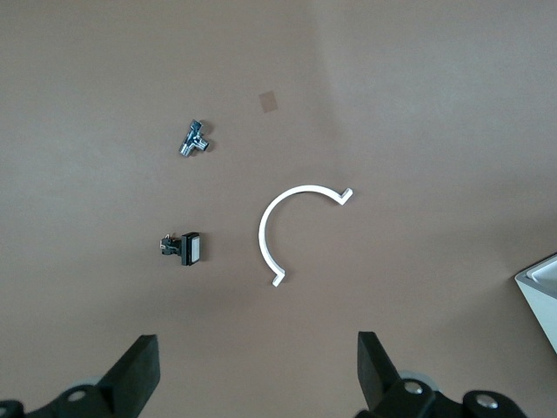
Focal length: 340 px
[request] Tell me how far into the scene point (261, 135) sits, measured from the camera. Give it in inches.
[reply] 21.3 inches.
[request] Measure the straight-line distance from point (444, 96) to point (456, 181). Give it in inches.
[reply] 5.3 inches.
[request] What depth does the camera see point (49, 312) at? Give it in inches.
[reply] 23.7 inches.
[request] the depth at point (57, 275)? Give it in inches.
[reply] 23.3 inches.
[request] Point (291, 213): more than 9 inches from the lens or not?
[reply] Yes.
[request] What depth does the camera see point (92, 203) at? Give it in inches.
[reply] 22.5 inches.
